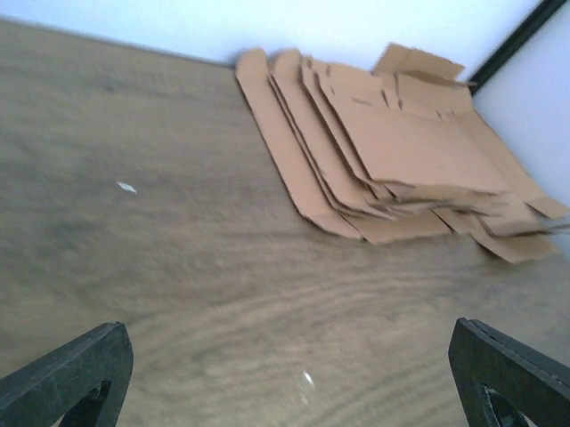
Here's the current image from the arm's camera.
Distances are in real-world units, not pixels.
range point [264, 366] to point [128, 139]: 10.2 inches
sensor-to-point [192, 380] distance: 9.8 inches
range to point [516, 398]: 2.7 inches
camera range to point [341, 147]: 19.2 inches
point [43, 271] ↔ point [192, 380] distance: 5.3 inches
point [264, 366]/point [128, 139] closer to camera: point [264, 366]
